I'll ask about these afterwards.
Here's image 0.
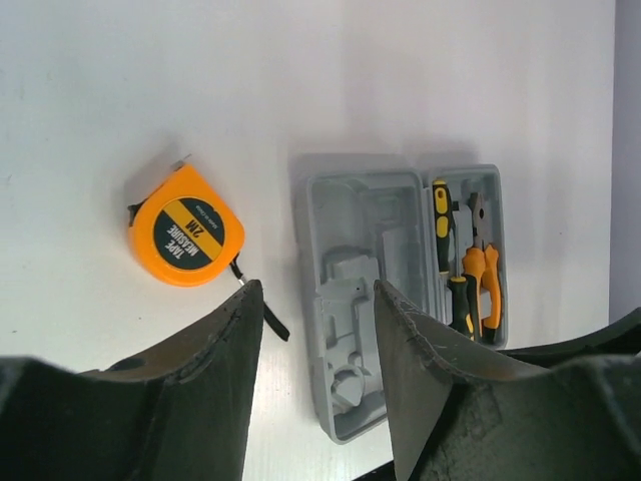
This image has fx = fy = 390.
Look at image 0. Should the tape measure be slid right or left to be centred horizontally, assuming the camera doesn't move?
right
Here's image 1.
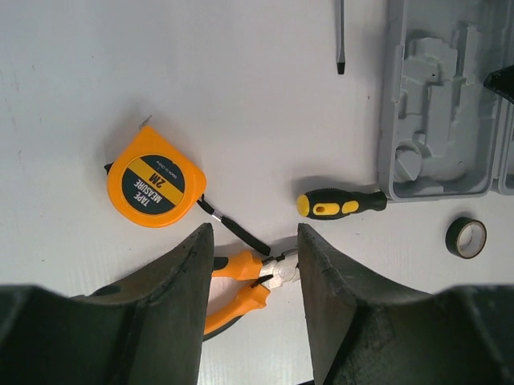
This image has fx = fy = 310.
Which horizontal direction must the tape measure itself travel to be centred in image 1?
right
